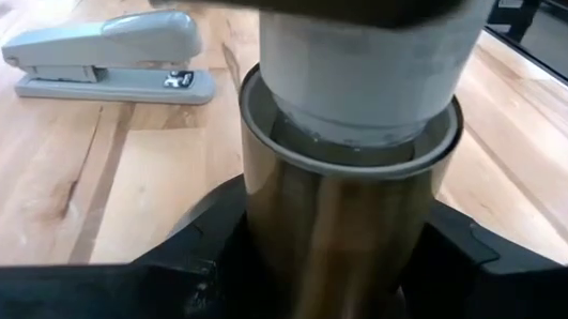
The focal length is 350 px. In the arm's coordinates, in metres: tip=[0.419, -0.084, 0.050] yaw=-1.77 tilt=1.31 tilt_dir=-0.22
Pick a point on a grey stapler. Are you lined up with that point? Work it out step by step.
Grey stapler: at (111, 52)
Spot straight below the gripper: (312, 279)
Gap right in the image ≈ -0.118 m
Gap up in the image ≈ 0.114 m
Image right, in the arm's axes = (cos(yaw), sin(yaw)) = (cos(-1.77), sin(-1.77)) = (-0.198, -0.980)
Image up, in the arm's axes = (-sin(yaw), cos(yaw)) = (0.980, -0.198)
Move = gap right × image right + gap up × image up = -0.118 × (-0.198, -0.980) + 0.114 × (0.980, -0.198) = (0.135, 0.093) m
New position = tip + move = (0.419, -0.084) + (0.135, 0.093) = (0.554, 0.009) m
Length of the move = √(0.135² + 0.093²) = 0.164 m
Lined up (within 0.02 m)? 0.164 ≥ 0.02, so no
